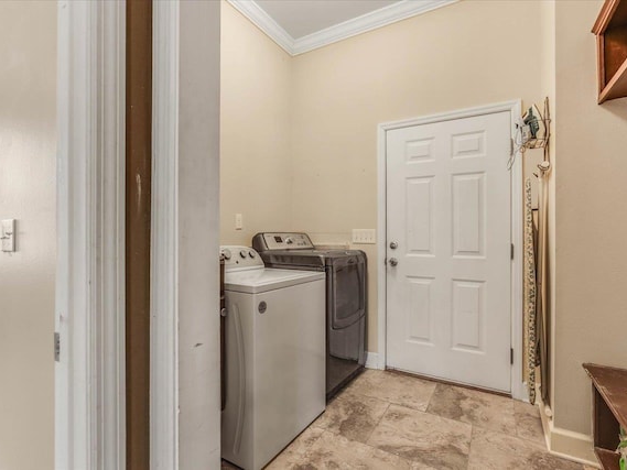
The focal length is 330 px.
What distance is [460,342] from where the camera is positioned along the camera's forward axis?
91.6 inches

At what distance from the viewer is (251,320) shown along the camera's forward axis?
4.81 feet

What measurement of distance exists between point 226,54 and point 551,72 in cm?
199

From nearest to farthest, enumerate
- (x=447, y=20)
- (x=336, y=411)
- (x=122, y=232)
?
(x=122, y=232), (x=336, y=411), (x=447, y=20)

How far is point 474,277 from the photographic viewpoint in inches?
89.8

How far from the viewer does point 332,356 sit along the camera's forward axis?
2106 millimetres

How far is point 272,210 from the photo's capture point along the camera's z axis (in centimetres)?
277

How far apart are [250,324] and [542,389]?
62.3 inches

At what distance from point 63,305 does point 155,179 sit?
0.30 metres

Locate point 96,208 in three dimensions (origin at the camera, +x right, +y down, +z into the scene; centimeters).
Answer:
(-41, -5, 62)

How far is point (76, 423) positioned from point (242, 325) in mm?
872

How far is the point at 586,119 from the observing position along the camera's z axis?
149 cm

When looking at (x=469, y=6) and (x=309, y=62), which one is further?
(x=309, y=62)

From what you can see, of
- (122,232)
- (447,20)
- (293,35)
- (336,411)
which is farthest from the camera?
(293,35)

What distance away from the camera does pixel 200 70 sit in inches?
28.5

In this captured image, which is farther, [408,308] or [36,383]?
[408,308]

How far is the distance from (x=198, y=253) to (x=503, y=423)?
201 cm

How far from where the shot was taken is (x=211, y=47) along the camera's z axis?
2.47 feet

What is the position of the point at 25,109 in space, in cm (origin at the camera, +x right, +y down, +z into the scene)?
(-74, -32, 84)

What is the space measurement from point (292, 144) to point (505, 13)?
5.92 ft

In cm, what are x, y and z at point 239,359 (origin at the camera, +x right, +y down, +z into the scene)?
(-34, 57, 149)

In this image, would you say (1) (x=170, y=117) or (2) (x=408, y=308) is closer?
(1) (x=170, y=117)

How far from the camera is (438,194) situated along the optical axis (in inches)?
94.1
